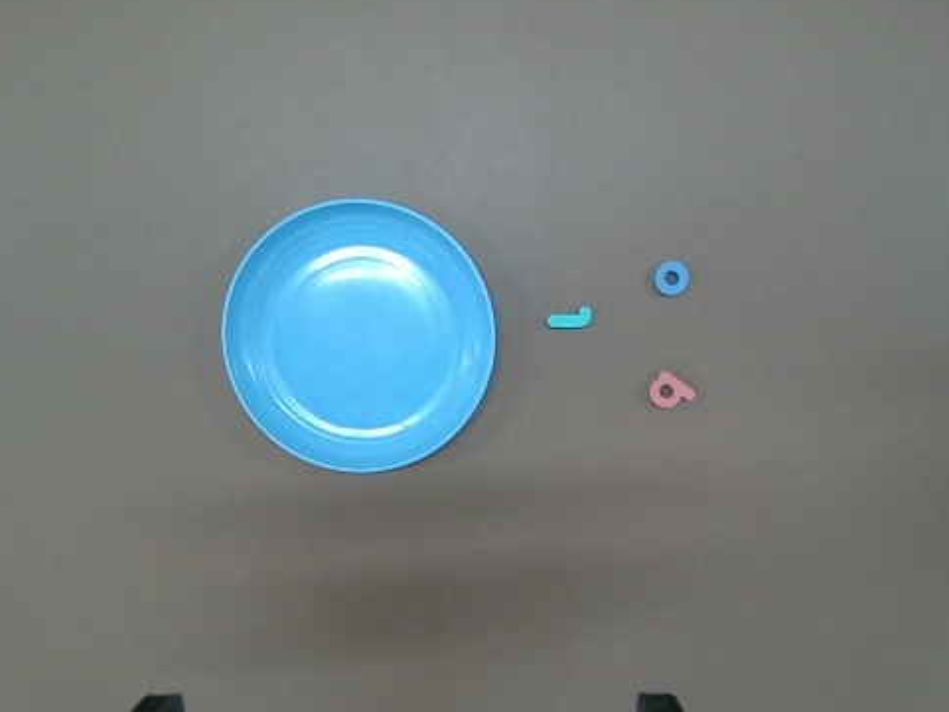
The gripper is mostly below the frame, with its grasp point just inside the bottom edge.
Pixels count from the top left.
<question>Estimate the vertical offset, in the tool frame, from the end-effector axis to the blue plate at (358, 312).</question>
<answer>You'd move 4.2in up.</answer>
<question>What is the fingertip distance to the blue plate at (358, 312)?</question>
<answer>I estimate 17.1in.</answer>
